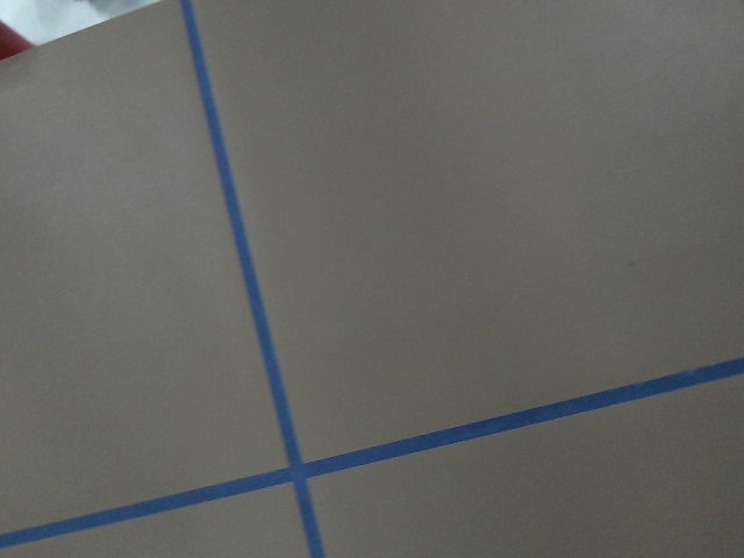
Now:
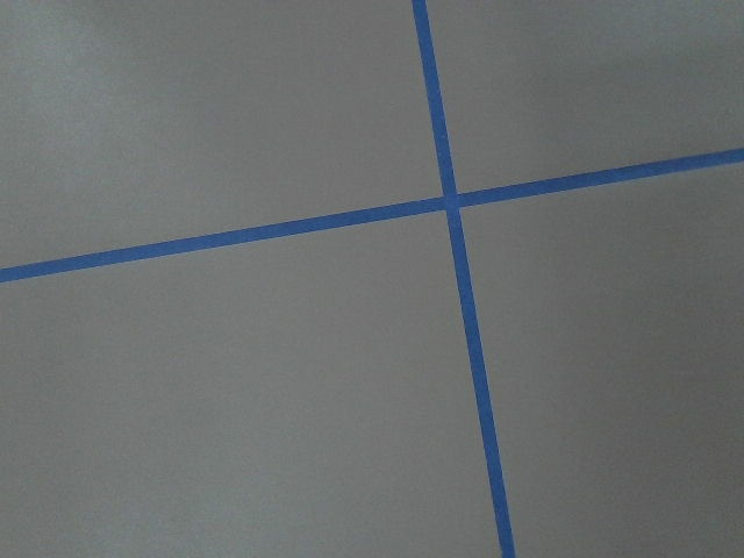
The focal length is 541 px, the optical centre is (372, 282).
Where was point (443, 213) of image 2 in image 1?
[291, 485]
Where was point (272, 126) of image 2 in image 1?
[127, 406]
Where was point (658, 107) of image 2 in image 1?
[499, 356]
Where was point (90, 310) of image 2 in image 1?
out of view
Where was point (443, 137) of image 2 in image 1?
[285, 405]
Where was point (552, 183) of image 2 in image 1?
[397, 445]
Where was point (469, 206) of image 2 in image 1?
[315, 476]
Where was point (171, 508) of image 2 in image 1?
out of view
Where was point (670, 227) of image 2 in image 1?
[527, 487]
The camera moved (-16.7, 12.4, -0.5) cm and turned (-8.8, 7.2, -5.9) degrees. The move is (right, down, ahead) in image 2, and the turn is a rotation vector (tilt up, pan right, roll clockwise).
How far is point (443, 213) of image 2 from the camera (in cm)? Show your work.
Same point in image 1: (291, 485)
Lens distortion: small
With the camera's turn undone = (291, 485) rotated by (8.8, -7.2, 5.9) degrees = (209, 387)
Parallax in x = 209 - 443 = -234 px
Pixels from centre = 209 - 372 = -163 px
Depth = (focal length * move right - pixels from centre * move ahead) / parallax = (541 * (-16.7) - (-163) * (-0.5)) / (-234) = (-9034.7 - 81.5) / (-234) = -9116.2 / (-234) = 39.0 cm
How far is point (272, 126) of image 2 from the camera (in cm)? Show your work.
Same point in image 1: (127, 406)
Lens distortion: small
With the camera's turn undone = (127, 406) rotated by (8.8, -7.2, 5.9) degrees = (38, 296)
Parallax in x = 38 - 272 = -234 px
Pixels from centre = 38 - 372 = -334 px
Depth = (focal length * move right - pixels from centre * move ahead) / parallax = (541 * (-16.7) - (-334) * (-0.5)) / (-234) = (-9034.7 - 167) / (-234) = -9201.7 / (-234) = 39.3 cm
